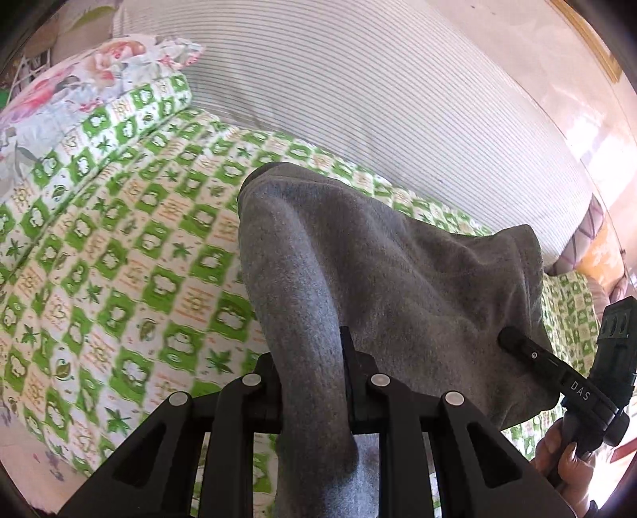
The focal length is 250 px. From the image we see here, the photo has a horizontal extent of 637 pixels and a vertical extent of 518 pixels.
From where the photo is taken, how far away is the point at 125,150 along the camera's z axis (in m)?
0.235

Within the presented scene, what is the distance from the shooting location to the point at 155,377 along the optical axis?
0.485ft

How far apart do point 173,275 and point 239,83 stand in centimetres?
37.6

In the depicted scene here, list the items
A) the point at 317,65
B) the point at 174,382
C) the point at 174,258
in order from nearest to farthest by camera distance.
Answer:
the point at 174,382
the point at 174,258
the point at 317,65

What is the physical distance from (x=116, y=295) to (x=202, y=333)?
9.3cm

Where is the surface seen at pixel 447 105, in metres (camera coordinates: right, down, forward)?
(0.219, -0.272, 0.301)

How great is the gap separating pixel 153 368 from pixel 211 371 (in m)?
0.050

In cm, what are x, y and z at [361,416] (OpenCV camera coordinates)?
(1.3, 4.5, 6.3)

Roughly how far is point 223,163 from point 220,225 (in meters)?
0.108

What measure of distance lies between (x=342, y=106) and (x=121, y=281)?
42.4 cm

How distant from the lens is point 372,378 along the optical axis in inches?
2.89

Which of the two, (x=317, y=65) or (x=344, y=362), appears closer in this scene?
(x=344, y=362)

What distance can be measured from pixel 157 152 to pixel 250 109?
210 millimetres

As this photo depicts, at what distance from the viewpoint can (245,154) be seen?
31.2cm

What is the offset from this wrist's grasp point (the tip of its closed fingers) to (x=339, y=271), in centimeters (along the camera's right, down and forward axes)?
(1.3, -3.3, 0.5)

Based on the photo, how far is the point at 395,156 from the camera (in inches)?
16.38

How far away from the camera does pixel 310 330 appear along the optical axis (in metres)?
0.084

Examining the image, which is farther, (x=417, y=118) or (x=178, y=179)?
(x=417, y=118)

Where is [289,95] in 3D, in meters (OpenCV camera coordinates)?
(-0.051, -0.314, 0.364)

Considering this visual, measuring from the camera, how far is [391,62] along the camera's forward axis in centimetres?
27.8

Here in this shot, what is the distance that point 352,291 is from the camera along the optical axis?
0.131 meters

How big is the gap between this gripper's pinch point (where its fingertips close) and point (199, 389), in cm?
11.3

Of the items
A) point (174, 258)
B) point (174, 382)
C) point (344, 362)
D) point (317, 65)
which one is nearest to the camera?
point (344, 362)

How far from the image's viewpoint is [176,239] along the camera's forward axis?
0.220m

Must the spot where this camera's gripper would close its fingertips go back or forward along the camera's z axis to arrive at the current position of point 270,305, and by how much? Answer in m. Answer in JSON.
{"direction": "back", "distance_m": 0.041}

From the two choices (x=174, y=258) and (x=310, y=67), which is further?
(x=310, y=67)

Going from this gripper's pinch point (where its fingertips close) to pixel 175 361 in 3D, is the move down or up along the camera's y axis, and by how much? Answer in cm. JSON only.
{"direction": "down", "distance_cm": 4.0}
